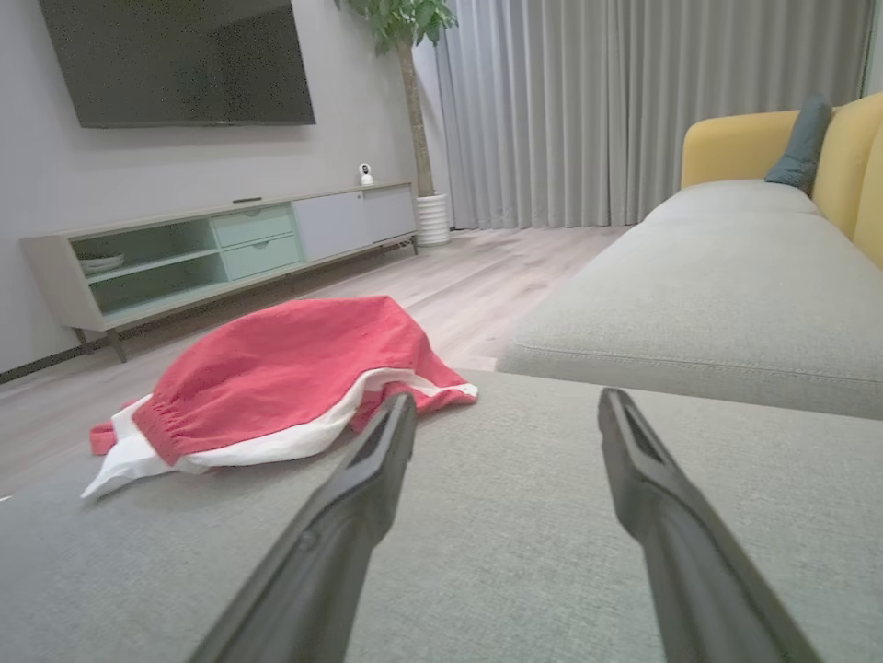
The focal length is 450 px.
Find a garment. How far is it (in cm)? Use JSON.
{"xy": [279, 378], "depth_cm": 36.0}
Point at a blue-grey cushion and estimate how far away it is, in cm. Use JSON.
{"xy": [799, 143], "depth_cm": 191.2}
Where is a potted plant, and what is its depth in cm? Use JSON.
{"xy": [413, 111], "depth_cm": 332.2}
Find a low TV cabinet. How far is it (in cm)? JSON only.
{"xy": [223, 250], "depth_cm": 205.4}
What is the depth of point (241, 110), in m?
2.286
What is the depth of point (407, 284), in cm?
247.3
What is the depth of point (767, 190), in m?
1.830
